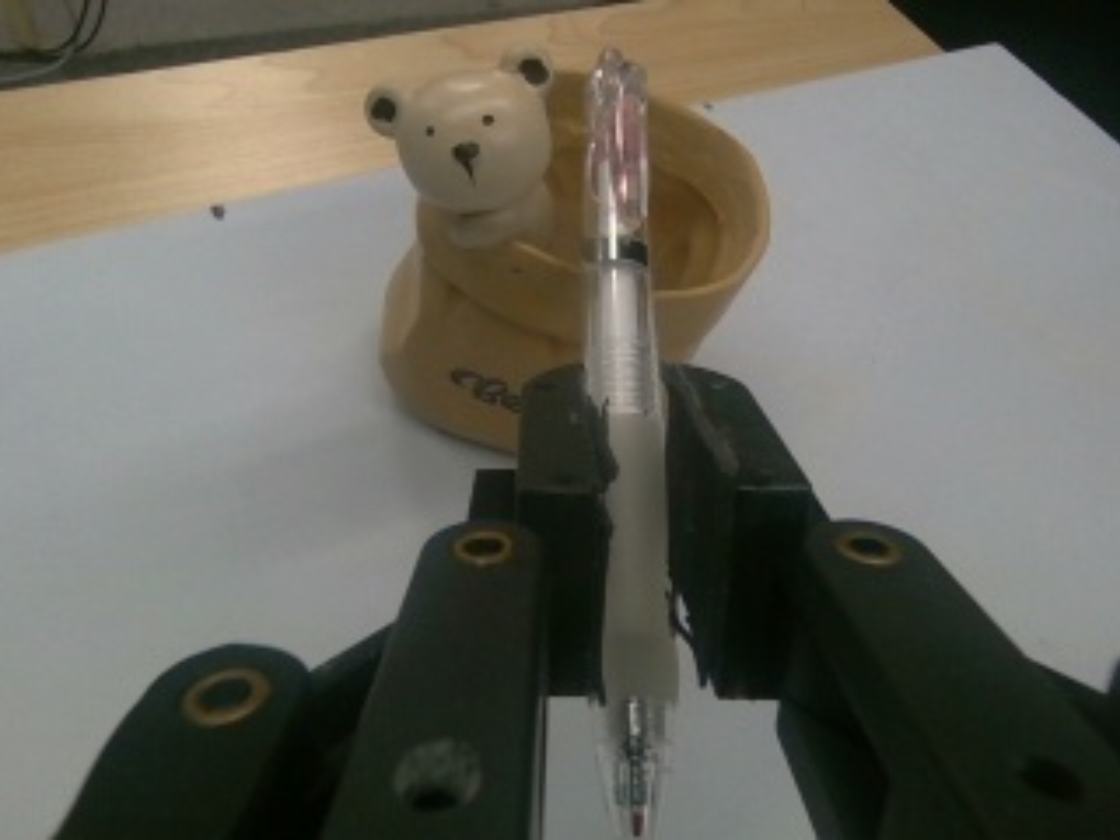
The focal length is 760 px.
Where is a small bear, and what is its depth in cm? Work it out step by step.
Pixel: (470, 124)
Opposite edges: (458, 75), (458, 246)
Span in the image = 246 - 75 = 171 px
Physical span ≈ 3.1 cm
Depth = focal length × physical span / span in the image = 760 × 3.1 / 171 = 13.8 cm
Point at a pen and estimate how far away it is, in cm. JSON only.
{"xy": [624, 383], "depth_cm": 10.3}
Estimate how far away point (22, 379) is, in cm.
20.2
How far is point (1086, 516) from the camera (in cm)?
24.5
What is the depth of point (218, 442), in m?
0.203
